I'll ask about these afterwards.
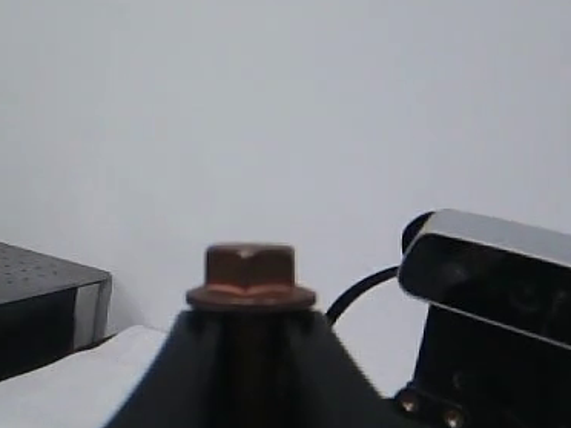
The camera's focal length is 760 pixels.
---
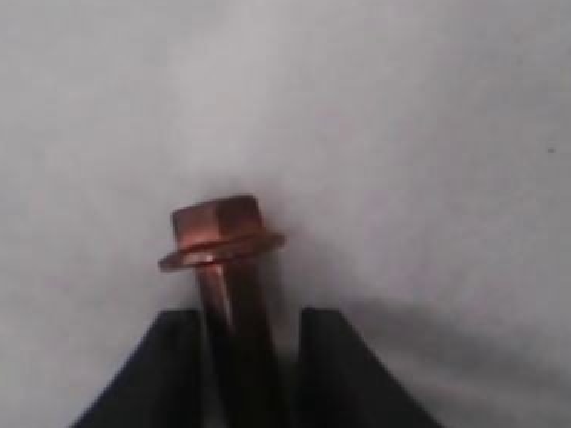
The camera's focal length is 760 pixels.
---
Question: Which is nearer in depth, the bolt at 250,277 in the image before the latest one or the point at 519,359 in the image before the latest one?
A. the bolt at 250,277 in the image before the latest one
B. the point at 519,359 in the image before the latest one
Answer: A

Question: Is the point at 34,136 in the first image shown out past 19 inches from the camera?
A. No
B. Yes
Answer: B

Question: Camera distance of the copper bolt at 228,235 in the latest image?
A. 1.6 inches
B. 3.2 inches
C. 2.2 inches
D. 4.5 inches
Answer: D

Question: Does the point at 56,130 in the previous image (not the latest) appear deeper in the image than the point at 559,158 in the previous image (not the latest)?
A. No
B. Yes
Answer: B

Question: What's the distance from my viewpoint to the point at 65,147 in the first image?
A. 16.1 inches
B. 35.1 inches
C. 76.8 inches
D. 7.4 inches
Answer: B

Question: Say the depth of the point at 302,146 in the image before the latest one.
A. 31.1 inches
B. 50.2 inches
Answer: A

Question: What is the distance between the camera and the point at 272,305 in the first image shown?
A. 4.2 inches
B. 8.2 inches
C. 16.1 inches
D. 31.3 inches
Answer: A

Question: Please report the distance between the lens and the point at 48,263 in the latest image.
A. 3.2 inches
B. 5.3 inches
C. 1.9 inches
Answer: B

